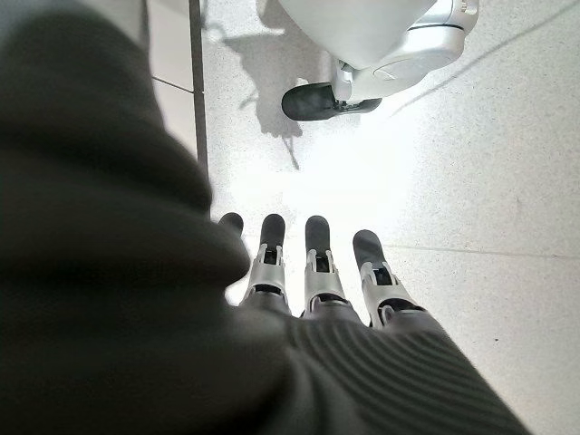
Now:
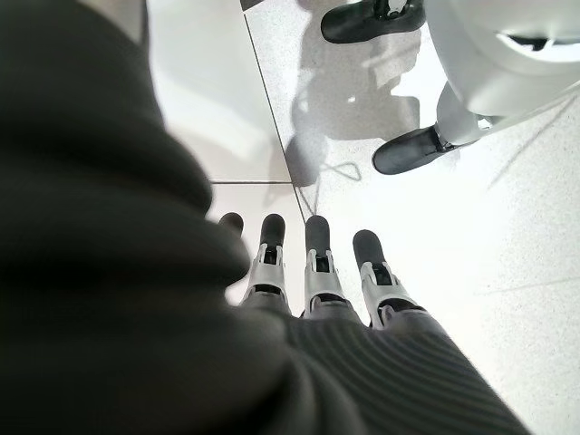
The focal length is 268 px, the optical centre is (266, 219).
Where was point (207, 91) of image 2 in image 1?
out of view
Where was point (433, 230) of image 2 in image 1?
[312, 181]
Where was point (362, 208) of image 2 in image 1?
[260, 145]
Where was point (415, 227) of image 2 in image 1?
[299, 174]
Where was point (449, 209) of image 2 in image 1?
[329, 166]
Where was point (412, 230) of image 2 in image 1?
[296, 177]
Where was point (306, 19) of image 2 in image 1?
out of view
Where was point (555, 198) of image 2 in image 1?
[409, 180]
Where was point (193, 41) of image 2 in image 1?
out of view
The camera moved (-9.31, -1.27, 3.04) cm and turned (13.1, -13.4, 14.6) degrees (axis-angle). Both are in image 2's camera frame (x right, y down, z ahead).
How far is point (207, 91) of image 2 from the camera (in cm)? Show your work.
Same point in image 1: out of view, so can't triangulate
Depth ≈ 30.5 cm
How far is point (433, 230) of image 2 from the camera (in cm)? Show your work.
Same point in image 1: (312, 181)
Lens distortion: small
Without the rotation = (312, 181) rotated by (-13.1, 13.4, -14.6) degrees = (375, 222)
Shift in x = 375 − 433 = -58 px
Pixels from centre = 375 − 266 = 109 px
Depth = (focal length × move right − pixels from centre × move ahead) / shift = (268 × (-9.31) − 109 × 3.04) / (-58) = (-2495.08 − 331.36) / (-58) = -2826.44 / (-58) = 48.7 cm
